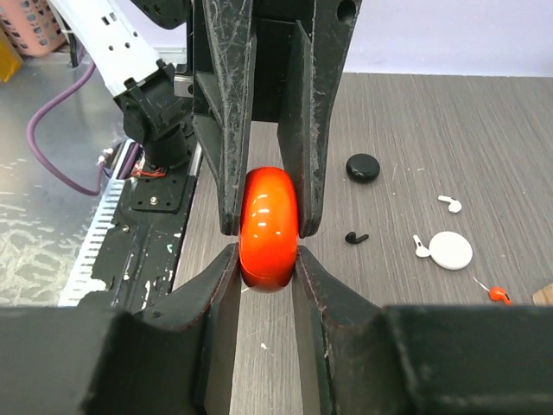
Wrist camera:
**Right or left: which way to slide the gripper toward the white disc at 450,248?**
right

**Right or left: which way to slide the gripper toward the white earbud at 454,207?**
right

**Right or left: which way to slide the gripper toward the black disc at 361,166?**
right

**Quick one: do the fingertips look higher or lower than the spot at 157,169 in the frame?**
lower

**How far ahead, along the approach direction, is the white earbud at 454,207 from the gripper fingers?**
approximately 21.7 centimeters

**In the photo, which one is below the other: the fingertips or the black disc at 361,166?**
the fingertips

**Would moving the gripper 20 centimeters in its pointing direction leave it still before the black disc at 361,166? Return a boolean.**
true

